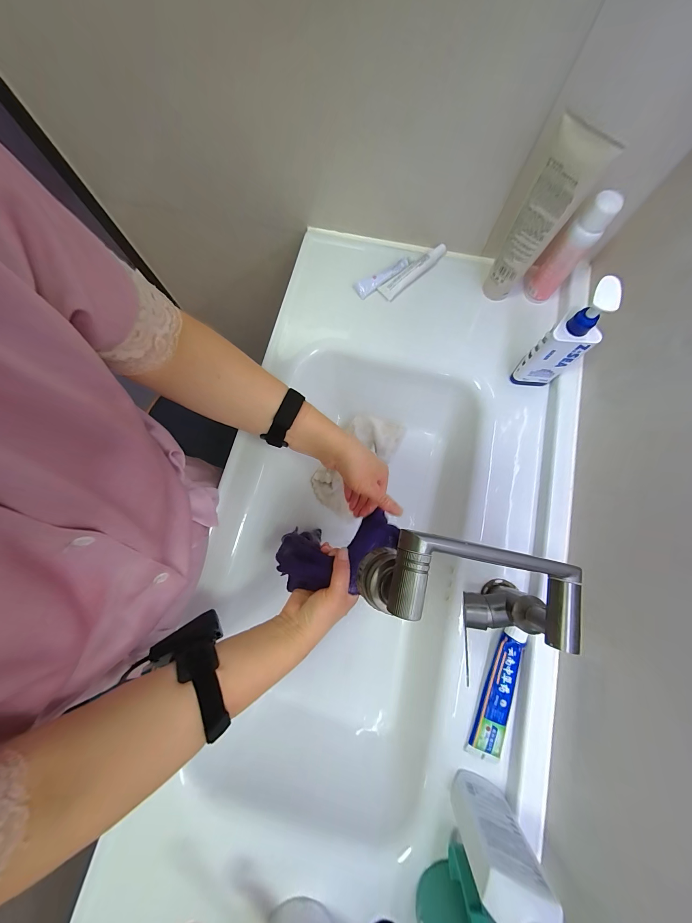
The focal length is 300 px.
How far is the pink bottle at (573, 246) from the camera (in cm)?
45.7
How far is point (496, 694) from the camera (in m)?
0.372
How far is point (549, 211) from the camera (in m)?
0.402
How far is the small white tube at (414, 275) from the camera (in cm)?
53.1
